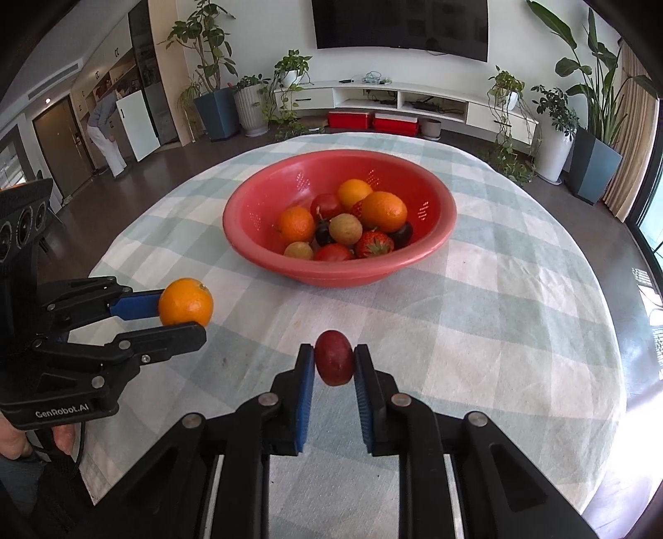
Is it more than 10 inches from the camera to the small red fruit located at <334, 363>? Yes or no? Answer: no
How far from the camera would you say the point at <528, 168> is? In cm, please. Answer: 126.7 centimetres
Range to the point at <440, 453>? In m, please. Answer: 0.052 metres
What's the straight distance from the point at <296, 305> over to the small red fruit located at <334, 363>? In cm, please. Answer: 9.6 centimetres
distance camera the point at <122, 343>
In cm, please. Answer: 9.0 centimetres
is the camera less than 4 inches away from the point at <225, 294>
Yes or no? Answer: no
